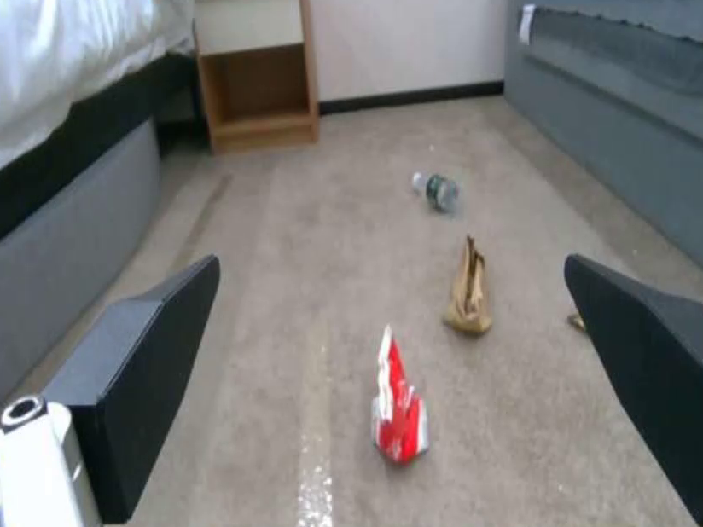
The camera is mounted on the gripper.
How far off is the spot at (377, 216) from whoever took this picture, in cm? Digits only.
108
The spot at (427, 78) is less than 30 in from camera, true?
No
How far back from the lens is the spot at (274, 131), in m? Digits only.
1.58
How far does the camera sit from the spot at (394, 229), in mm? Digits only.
1016
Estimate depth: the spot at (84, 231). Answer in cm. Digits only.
86
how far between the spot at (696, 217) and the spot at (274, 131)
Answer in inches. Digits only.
50
